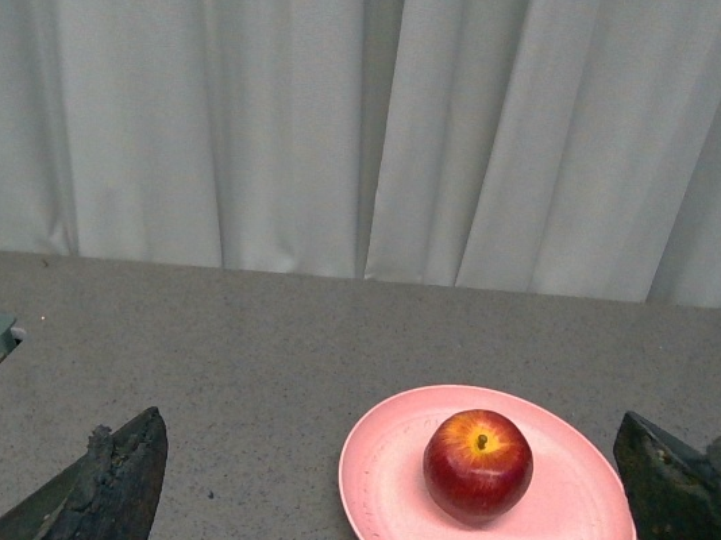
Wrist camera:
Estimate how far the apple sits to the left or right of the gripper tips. right 9.0 cm
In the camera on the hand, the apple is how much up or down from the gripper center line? down 20.2 cm
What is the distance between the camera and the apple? roughly 38.5 cm
